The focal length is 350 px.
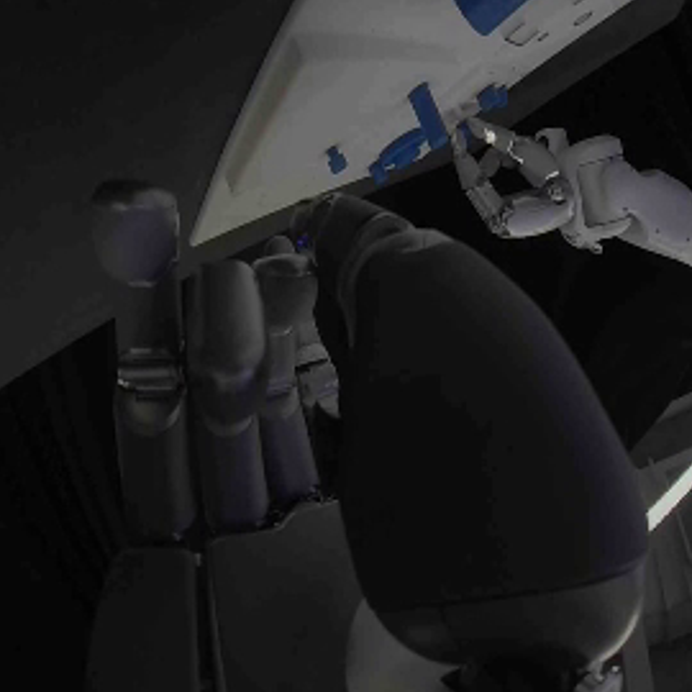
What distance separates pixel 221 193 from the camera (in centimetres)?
22.0

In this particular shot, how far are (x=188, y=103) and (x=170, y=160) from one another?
39 mm

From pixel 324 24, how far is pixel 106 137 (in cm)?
10.1

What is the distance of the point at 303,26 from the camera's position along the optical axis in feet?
0.373

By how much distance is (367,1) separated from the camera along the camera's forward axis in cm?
11.6

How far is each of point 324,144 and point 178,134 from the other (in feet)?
0.374

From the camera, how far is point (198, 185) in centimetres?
20.4

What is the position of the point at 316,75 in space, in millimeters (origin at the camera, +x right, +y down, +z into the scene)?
(-16, -103, 144)

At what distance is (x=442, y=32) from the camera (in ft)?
0.532

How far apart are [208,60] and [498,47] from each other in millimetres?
228

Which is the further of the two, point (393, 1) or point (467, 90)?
point (467, 90)

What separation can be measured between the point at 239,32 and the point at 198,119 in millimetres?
48

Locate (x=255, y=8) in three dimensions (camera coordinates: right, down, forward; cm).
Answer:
(-3.7, -9.8, 10.1)

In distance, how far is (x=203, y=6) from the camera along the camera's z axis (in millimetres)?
87

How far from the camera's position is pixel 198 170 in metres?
0.187

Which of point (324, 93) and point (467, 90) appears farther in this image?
point (467, 90)

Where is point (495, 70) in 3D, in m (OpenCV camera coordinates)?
(0.141, -0.209, 0.263)

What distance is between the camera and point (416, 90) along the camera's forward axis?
21.4 cm

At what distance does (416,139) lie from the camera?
0.333m

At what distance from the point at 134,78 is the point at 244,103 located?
0.202 ft
